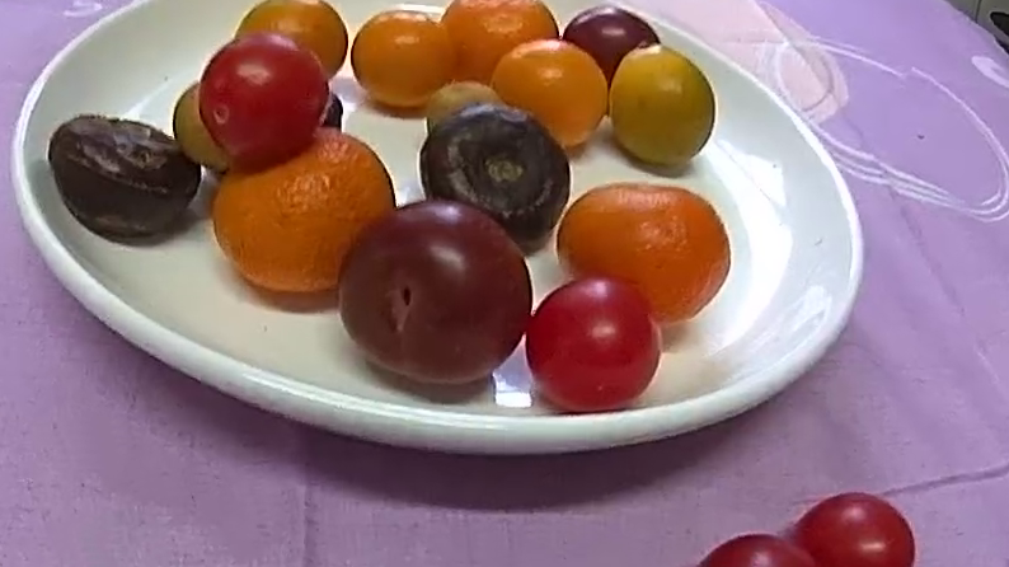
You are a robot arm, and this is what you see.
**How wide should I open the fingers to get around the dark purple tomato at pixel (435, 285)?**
About 0.040 m

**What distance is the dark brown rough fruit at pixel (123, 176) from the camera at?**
About 0.181 m

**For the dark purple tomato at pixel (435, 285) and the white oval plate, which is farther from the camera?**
The white oval plate

